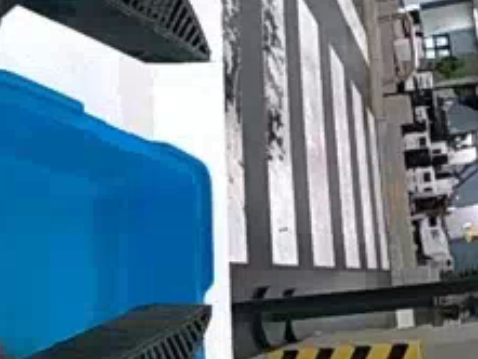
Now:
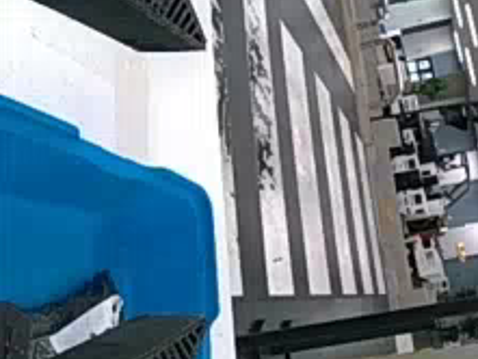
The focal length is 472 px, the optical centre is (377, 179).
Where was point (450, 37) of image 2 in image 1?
[470, 15]
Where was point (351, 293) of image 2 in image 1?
[355, 266]
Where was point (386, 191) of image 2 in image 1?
[395, 168]
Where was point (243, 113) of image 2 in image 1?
[254, 82]
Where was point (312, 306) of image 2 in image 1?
[316, 276]
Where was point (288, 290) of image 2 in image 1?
[292, 260]
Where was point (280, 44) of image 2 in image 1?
[295, 15]
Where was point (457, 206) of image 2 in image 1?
[466, 186]
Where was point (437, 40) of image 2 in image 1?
[457, 16]
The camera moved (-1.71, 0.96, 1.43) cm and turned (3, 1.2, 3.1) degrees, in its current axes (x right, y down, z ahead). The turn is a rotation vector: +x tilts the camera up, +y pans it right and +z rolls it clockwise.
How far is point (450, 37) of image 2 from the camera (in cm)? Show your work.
Same point in image 1: (470, 15)
Lens distortion: small
Without the rotation = (470, 15) rotated by (-3, -1.2, -3.1) degrees = (450, 38)
Disparity in y = 38 - 37 = 1 px, too small to triangulate
Depth: about 731.5 cm
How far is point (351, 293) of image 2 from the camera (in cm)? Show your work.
Same point in image 1: (355, 266)
Lens distortion: small
Without the rotation = (355, 266) rotated by (-3, -1.2, -3.1) degrees = (350, 293)
Disparity in x = 350 - 351 = -1 px, too small to triangulate
Depth: about 452.7 cm
